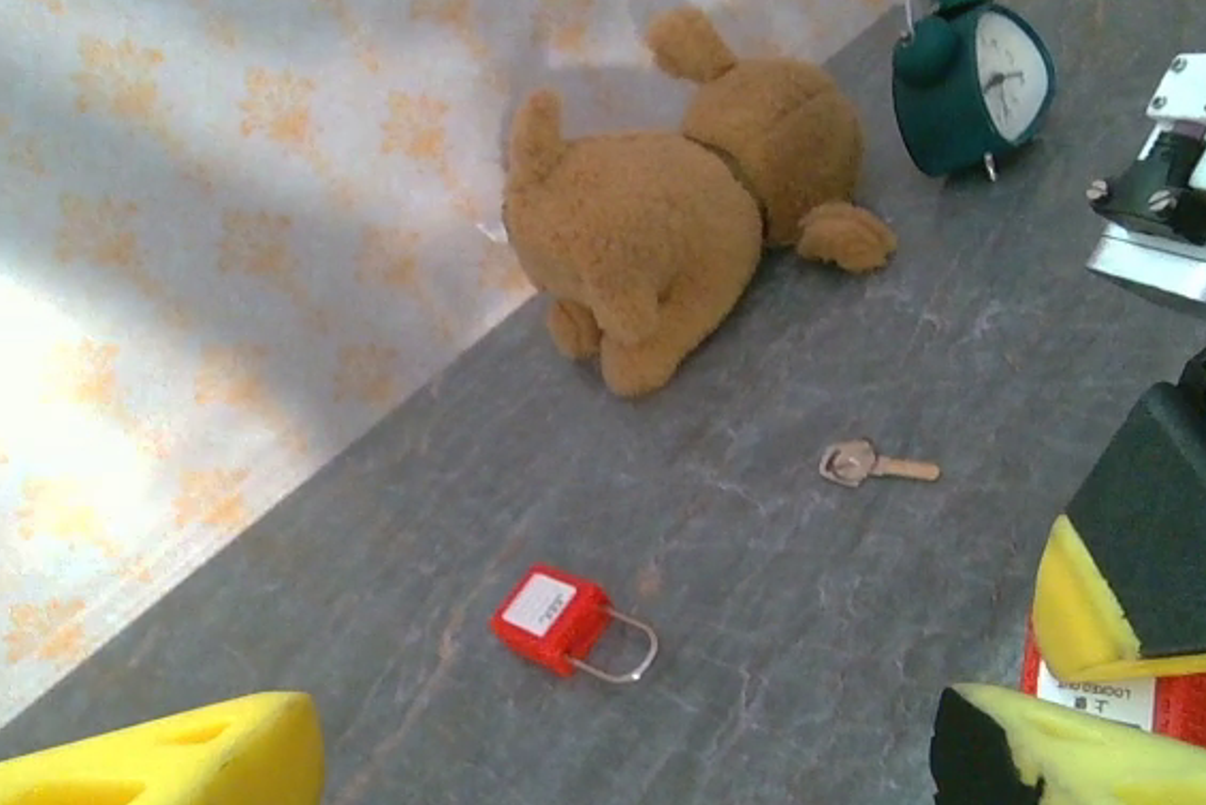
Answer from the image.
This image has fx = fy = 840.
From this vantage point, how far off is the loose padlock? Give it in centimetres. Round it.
37
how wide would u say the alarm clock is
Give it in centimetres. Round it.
9
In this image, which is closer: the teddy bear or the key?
key
